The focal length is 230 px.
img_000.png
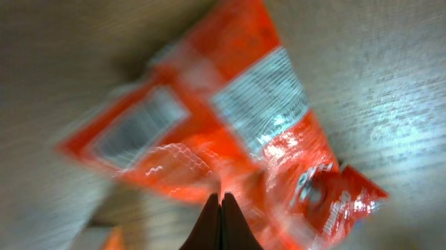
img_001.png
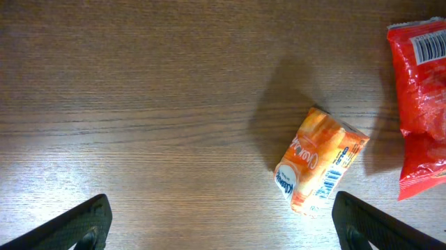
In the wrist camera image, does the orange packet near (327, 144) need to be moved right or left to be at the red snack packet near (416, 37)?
Right
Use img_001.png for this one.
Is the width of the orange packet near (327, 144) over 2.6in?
No
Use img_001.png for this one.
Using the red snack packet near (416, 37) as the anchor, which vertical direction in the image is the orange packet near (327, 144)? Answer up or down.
Down
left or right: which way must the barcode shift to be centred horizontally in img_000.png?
Right
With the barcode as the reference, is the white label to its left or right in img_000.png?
Right
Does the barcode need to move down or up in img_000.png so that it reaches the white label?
Up
